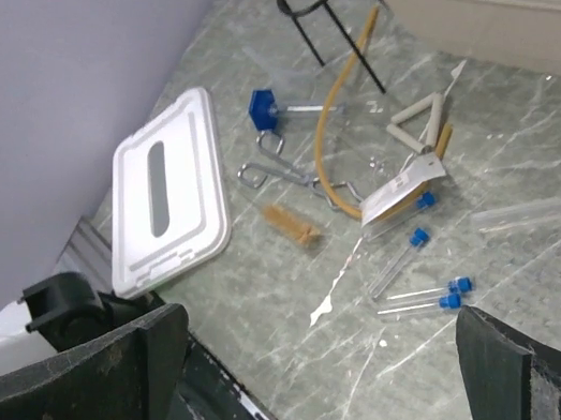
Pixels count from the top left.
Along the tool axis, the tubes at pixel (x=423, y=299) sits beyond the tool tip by 174 mm.
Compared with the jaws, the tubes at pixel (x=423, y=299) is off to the right.
